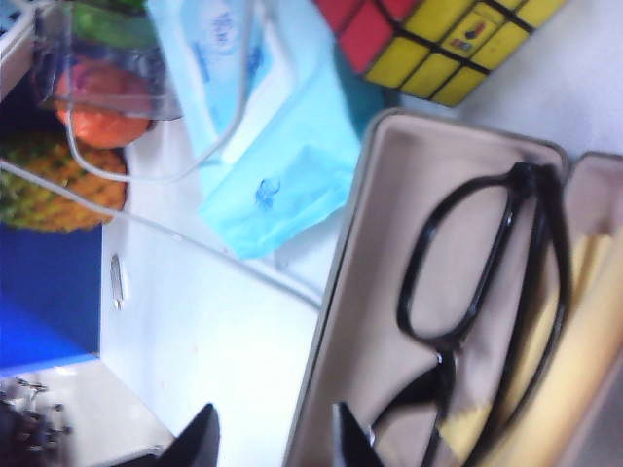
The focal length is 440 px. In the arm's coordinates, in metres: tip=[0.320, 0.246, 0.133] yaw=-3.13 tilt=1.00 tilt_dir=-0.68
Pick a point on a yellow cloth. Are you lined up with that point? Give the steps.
Yellow cloth: pixel (545, 388)
Going straight down, the gripper lands at: (504, 343)
Error right in the image ≈ 0.023 m
Error up in the image ≈ -0.005 m
Image right, in the arm's axes = (cos(yaw), sin(yaw)) = (cos(-3.13), sin(-3.13)) = (-1.000, -0.012)
Image up, in the arm's axes = (-sin(yaw), cos(yaw)) = (0.012, -1.000)
Move = error right · image right + error up · image up = 0.023 · (-1.000, -0.012) + (-0.005) · (0.012, -1.000) = (-0.023, 0.005) m
New position = tip + move = (0.320, 0.246) + (-0.023, 0.005) = (0.297, 0.251) m
Distance to move = √((-0.023)² + 0.005²) = 0.024 m
Lined up (within 0.02 m)? 0.024 ≥ 0.02, so no
